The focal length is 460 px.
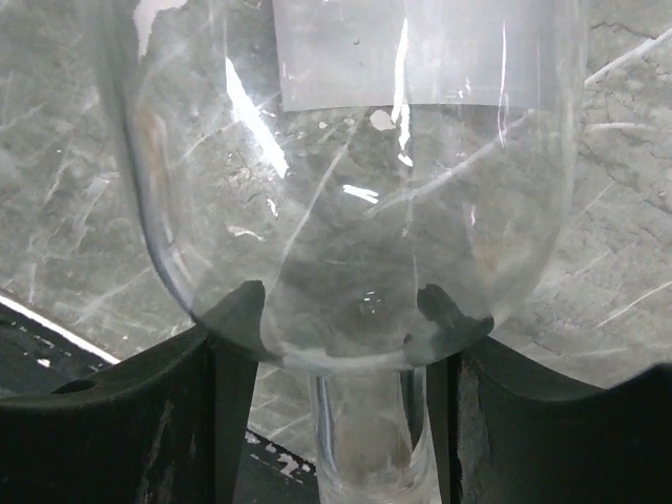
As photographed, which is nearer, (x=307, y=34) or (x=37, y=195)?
(x=307, y=34)

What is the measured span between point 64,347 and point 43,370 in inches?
0.65

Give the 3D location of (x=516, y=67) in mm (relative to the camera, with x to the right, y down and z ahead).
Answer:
(53, -54, 130)

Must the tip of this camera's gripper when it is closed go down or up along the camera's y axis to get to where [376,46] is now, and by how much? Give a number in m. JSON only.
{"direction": "up", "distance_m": 0.075}

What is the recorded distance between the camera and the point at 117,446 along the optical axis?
0.202 feet

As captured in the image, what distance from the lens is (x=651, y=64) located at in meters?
0.128

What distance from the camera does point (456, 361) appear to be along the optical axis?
9.3cm

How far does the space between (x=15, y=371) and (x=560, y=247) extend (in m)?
0.220

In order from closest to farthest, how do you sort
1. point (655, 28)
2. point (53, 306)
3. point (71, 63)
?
point (655, 28) → point (71, 63) → point (53, 306)

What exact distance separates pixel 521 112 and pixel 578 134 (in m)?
0.020

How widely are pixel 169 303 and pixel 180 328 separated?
1.1cm

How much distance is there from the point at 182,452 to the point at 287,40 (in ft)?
0.355

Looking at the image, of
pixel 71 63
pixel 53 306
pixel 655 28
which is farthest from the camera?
pixel 53 306

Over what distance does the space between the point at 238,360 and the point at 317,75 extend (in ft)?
0.268

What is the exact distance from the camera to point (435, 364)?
0.112 metres

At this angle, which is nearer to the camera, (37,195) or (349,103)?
(349,103)

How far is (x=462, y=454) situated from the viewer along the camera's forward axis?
0.281 feet

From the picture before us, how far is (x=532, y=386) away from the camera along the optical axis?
72mm

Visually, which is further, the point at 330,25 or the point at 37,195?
the point at 37,195

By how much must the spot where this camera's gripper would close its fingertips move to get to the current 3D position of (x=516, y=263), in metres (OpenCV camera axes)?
(0.060, -0.014, 0.003)

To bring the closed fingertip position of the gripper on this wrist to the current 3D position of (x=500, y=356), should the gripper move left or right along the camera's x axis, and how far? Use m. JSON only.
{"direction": "right", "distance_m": 0.031}

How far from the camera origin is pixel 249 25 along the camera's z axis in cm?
13.2

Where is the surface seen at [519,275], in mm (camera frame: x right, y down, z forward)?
(63, 8, 154)

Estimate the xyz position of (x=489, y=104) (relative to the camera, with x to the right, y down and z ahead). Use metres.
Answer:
(0.045, -0.044, 0.132)

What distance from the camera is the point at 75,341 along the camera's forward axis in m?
0.187

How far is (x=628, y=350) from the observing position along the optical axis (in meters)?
0.161

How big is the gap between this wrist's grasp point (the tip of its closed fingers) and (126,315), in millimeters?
88
